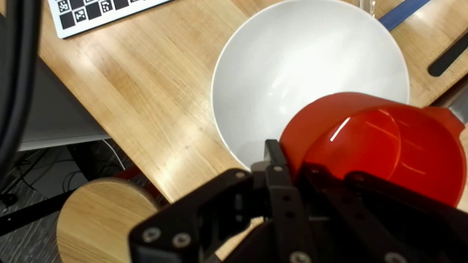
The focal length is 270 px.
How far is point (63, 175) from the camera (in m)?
1.249
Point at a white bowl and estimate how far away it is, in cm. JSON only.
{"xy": [311, 50], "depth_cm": 29.3}
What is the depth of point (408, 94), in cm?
23.8
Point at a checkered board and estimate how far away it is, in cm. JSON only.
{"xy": [78, 15], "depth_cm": 35.2}
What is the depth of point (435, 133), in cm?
15.0
